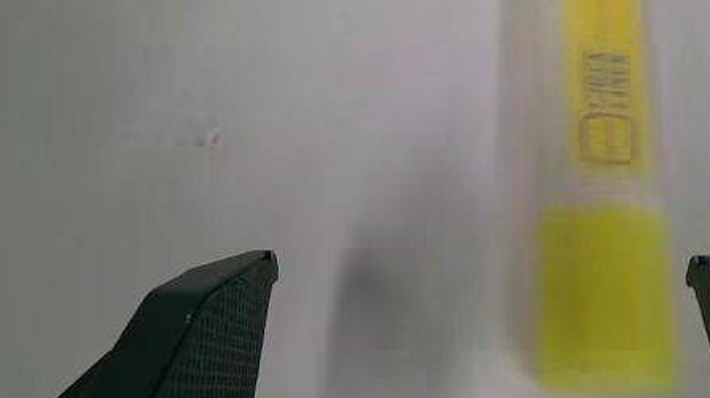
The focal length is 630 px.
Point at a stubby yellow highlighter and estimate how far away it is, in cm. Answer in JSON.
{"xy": [605, 333], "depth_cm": 13.3}
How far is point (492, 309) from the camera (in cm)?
13.4
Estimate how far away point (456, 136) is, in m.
0.15
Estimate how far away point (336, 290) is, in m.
0.13
